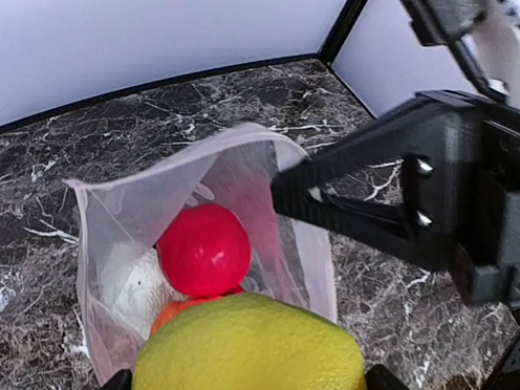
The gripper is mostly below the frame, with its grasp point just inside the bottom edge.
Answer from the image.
Is moving up or moving down in the wrist cam view what aims the gripper at the lemon? Answer: up
State the lateral offset of the red fruit at (204, 245) with respect to the gripper tips. Give it in m. Answer: 0.032 left
Could you work out how far sideways the hand has to go to line up with the lemon (m)? Answer: 0.002 left
